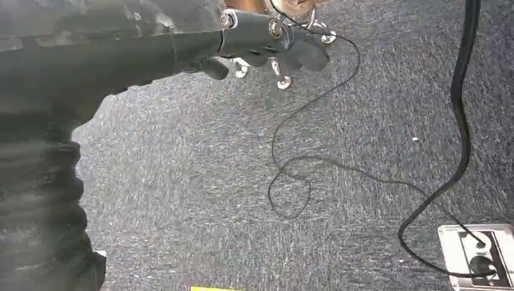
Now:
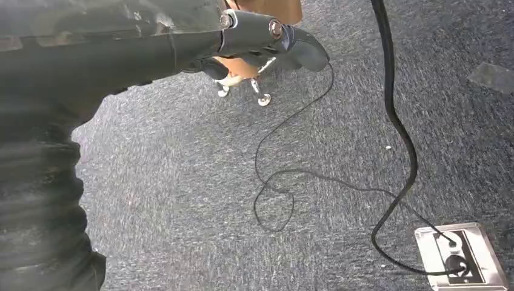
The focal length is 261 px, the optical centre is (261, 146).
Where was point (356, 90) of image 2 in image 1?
[383, 77]
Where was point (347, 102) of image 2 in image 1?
[373, 89]
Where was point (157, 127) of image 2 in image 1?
[172, 106]
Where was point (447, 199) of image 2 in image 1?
[476, 197]
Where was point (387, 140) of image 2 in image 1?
[413, 131]
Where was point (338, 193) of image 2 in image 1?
[357, 183]
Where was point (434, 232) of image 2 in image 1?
[462, 231]
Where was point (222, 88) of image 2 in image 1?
[240, 69]
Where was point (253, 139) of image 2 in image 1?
[271, 123]
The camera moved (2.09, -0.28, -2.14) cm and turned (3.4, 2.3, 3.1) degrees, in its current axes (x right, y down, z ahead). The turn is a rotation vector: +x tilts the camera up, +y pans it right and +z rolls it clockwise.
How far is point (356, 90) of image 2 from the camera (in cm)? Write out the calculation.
Same point in image 1: (383, 77)
Lens distortion: small
Without the rotation = (383, 77) rotated by (-3.4, -2.3, -3.1) degrees = (365, 88)
Parallax in x = 365 - 356 = 9 px, too small to triangulate
Estimated depth: about 75.3 cm
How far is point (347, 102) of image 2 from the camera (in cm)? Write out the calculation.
Same point in image 1: (373, 89)
Lens distortion: small
Without the rotation = (373, 89) rotated by (-3.4, -2.3, -3.1) degrees = (357, 100)
Parallax in x = 357 - 347 = 10 px
Pixels from centre = 357 - 261 = 96 px
Depth = (focal length * move right - pixels from centre * move ahead) / parallax = (261 * 2.09 - 96 * (-2.14)) / 10 = (545.49 - (-205.44)) / 10 = 750.93 / 10 = 75.1 cm
